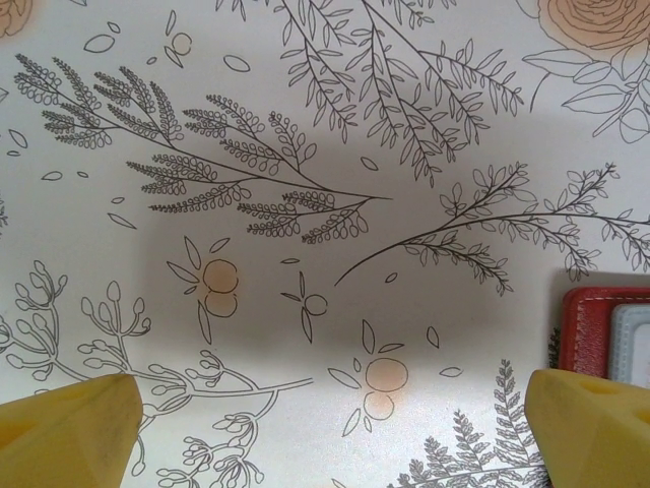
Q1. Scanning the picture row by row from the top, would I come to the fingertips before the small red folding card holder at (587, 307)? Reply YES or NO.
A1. NO

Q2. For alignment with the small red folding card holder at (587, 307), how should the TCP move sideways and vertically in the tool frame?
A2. right 7.4 centimetres / up 0.5 centimetres

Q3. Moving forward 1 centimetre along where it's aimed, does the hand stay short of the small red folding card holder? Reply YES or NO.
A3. YES

